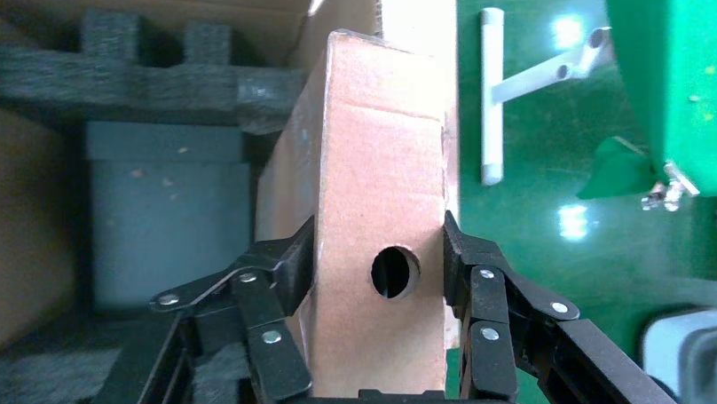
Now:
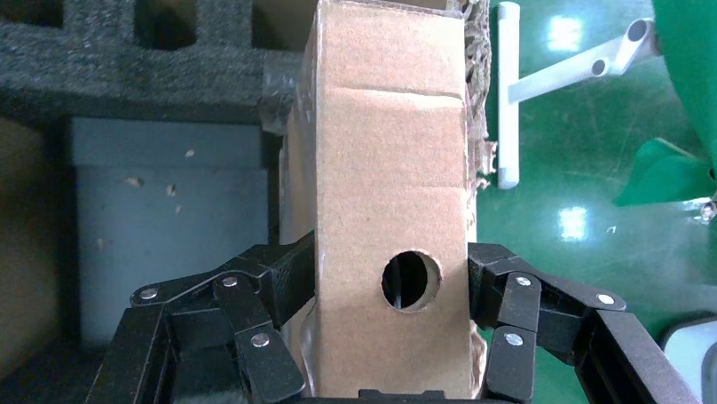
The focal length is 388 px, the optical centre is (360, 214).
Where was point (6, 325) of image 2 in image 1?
[35, 288]
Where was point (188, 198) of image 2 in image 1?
[182, 188]
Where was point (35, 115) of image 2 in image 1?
[58, 119]
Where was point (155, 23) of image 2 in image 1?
[152, 45]
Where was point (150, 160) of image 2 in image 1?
[150, 156]
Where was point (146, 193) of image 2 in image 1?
[147, 183]
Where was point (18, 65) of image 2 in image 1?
[47, 82]
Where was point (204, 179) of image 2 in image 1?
[195, 172]
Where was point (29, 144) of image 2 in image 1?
[52, 142]
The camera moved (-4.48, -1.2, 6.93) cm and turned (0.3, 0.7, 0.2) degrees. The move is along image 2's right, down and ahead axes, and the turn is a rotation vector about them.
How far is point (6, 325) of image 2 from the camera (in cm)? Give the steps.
Match in image 1: (35, 288)
Lens distortion: small
With the camera's turn undone = (35, 288) rotated by (-0.3, -0.7, -0.2) degrees = (27, 292)
Shift in y = 292 - 325 = -33 px
Pixels from centre = 292 - 214 = 78 px
Depth = (focal length · move down - pixels from centre · move ahead) / shift = (388 · (-1.2) - 78 · 6.93) / (-33) = (-465.6 - 540.54) / (-33) = -1006.14 / (-33) = 30.5 cm
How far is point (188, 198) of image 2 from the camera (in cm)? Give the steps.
Match in image 1: (182, 188)
Lens distortion: small
With the camera's turn undone = (182, 188) rotated by (-0.3, -0.7, -0.2) degrees = (176, 191)
Shift in x = 176 - 188 = -12 px
Pixels from centre = 176 - 360 = -184 px
Depth = (focal length · move right - pixels from centre · move ahead) / shift = (388 · (-4.48) - (-184) · 6.93) / (-12) = (-1738.24 - (-1275.12)) / (-12) = -463.12 / (-12) = 38.6 cm
